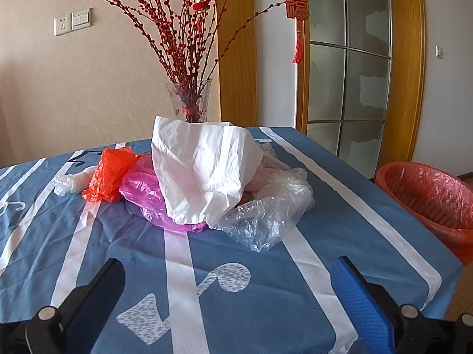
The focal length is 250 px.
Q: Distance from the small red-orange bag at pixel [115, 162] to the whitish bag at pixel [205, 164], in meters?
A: Straight line: 0.117 meters.
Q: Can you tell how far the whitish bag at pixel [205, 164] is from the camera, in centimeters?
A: Roughly 29.3 centimeters.
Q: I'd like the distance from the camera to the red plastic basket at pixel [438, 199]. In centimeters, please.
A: The red plastic basket at pixel [438, 199] sits about 45.7 centimeters away.
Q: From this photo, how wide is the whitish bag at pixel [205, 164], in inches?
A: 4.4 inches, roughly.
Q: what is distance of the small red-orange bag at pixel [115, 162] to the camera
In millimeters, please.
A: Around 292 millimeters.
